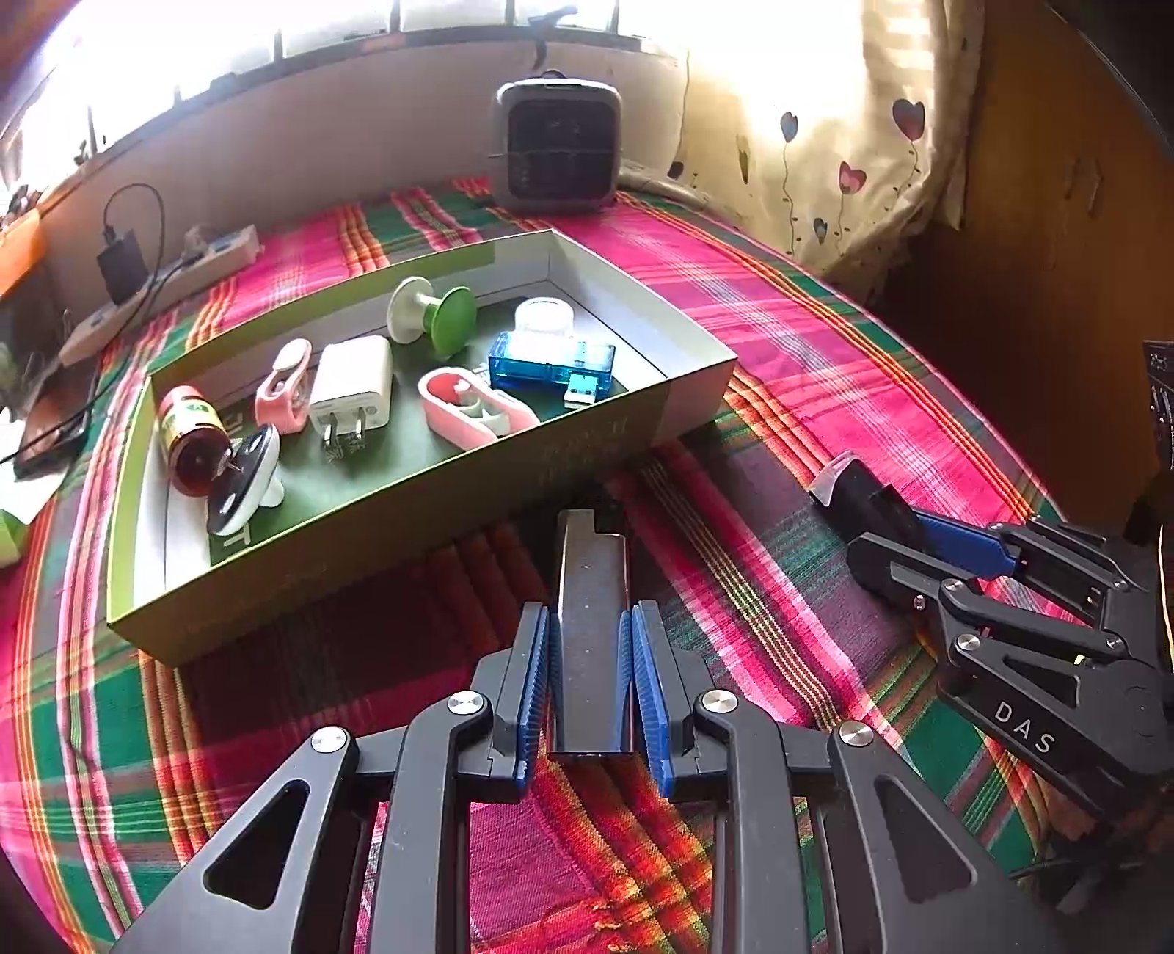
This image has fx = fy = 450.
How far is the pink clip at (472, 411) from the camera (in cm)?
16.4
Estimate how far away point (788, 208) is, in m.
0.447
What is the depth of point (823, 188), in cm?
42.2
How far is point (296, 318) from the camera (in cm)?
17.9
